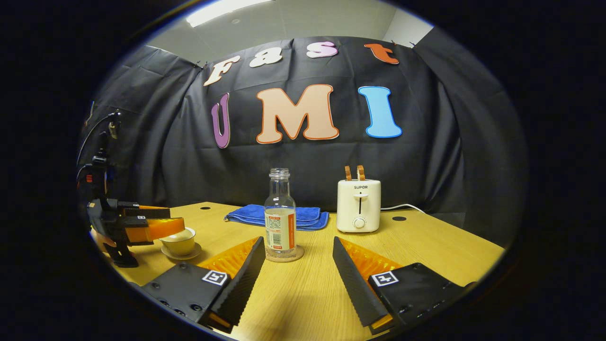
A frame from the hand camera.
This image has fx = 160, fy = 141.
I'm trying to figure out if the round cork coaster @ (285, 255) or the surface at (347, 154) is closer to the camera. Which?
The round cork coaster @ (285, 255).
How far is the round cork coaster @ (285, 255) to the surface at (222, 191)?
65.6 cm.
How far does the surface at (200, 88) lie from the point of view of this shot?
78.8 cm.
Compared with the surface at (324, 116), is the surface at (207, 201) farther from the camera? True or false?
True.
What is the depth value of the surface at (198, 81)?
80.0 cm.
Distance of the surface at (184, 107) from the lens?
78.7 cm.
So how far away from us is the surface at (222, 191) in this picture?
75.6 cm.
